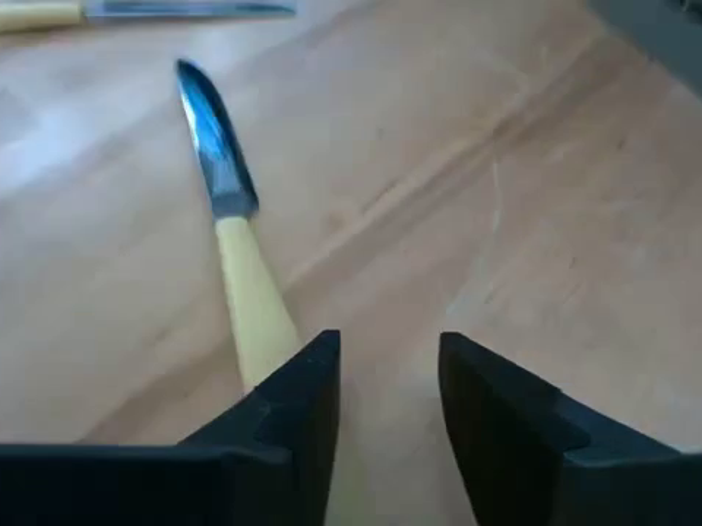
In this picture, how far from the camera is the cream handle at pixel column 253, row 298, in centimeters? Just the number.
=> 13.4
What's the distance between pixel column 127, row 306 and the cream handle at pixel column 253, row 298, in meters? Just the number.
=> 0.040
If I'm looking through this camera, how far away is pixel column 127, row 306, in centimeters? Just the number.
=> 14.0
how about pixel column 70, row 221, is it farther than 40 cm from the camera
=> no
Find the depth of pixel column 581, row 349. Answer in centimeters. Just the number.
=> 12.7
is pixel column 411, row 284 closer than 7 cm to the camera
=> no
